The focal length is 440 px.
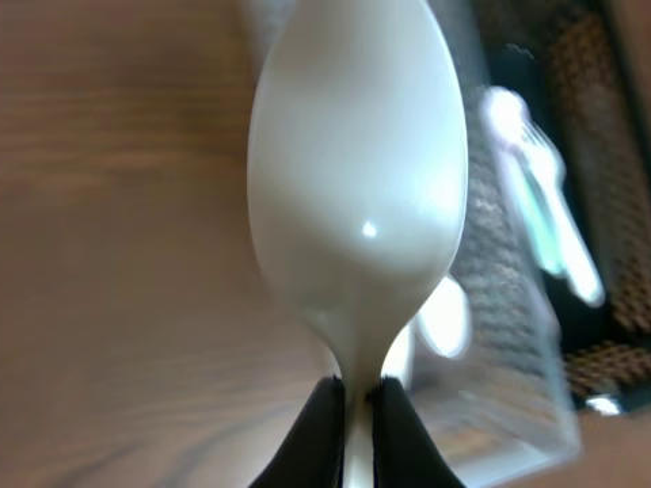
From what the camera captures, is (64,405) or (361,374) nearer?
(361,374)

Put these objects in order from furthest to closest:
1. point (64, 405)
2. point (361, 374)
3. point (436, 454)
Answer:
point (64, 405)
point (361, 374)
point (436, 454)

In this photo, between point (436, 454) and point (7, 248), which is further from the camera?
point (7, 248)

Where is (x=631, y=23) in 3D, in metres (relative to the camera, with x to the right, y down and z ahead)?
(0.298, -0.215, 0.407)

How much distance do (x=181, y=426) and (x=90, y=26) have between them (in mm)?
297

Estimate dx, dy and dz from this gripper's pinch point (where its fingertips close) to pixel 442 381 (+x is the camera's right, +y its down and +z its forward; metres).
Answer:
(0.085, 0.072, 0.238)

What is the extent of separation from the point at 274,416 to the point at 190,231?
0.146 m

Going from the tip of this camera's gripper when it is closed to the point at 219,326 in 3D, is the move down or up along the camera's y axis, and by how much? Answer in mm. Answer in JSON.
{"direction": "down", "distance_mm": 25}

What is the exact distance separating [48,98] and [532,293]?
13.95 inches

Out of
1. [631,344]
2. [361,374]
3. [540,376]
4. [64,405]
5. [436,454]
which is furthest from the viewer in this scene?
[631,344]

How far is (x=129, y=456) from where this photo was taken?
0.300 m

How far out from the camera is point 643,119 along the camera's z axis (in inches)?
11.63

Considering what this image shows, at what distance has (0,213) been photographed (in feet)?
1.015

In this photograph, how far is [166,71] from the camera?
0.338 meters

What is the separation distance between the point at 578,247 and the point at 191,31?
35.4cm

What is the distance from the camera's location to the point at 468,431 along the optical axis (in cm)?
33.1

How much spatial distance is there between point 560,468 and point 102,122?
43.9 centimetres

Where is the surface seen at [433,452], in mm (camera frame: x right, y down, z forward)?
(15, 29, 61)

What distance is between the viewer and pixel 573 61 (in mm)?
339

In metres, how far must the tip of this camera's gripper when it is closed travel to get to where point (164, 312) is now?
0.249

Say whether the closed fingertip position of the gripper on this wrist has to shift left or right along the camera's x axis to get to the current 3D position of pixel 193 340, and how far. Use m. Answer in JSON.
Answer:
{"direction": "left", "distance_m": 0.097}

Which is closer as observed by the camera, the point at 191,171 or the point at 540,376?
the point at 540,376

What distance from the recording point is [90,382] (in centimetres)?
30.2

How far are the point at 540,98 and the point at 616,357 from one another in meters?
0.220

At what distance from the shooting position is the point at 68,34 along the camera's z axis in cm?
33.3

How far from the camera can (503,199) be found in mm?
265

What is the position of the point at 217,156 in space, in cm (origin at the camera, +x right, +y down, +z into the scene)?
(-8.0, -6.5, 33.5)
